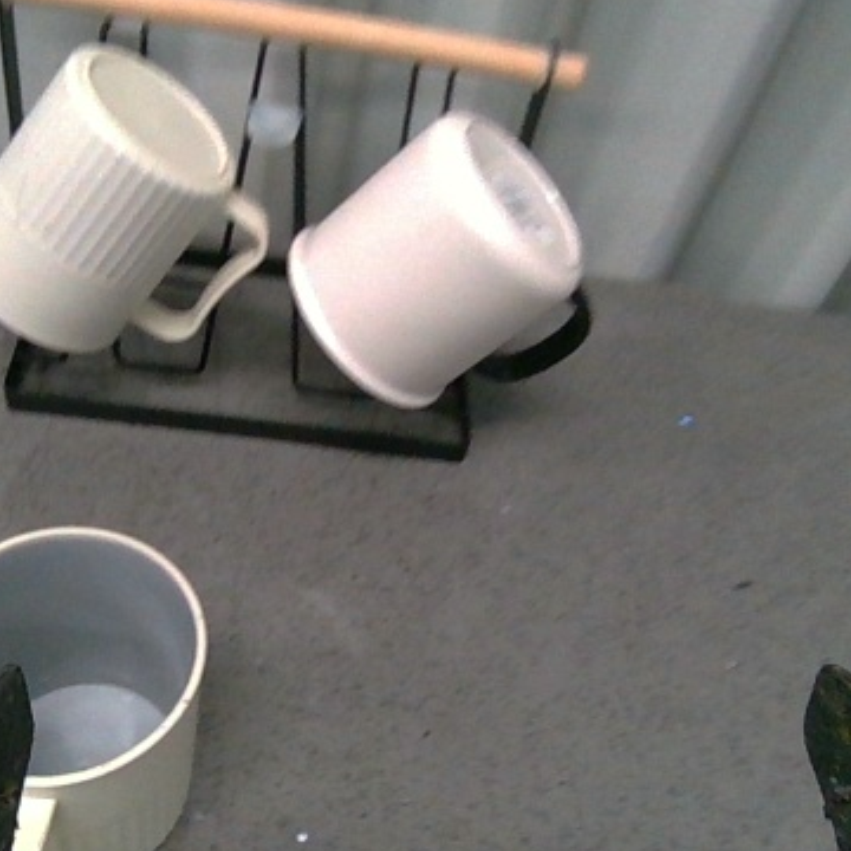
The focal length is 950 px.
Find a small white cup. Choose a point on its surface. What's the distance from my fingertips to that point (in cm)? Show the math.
Where the fingertips would meet: pixel (399, 691), depth ≈ 10.0 cm
Small white cup: pixel (447, 265), depth ≈ 35.2 cm
Forward = object depth − fingertip depth = 35.2 − 10.0 = 25.2 cm
Right of the fingertips ≈ 3.8 cm
Down from the fingertips ≈ -10.2 cm
Total distance = √(forward² + right² + down²) = √(25.2² + 3.8² + (-10.2)²) = 27.5 cm
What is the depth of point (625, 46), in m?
0.519
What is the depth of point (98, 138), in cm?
33.2
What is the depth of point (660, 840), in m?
0.350
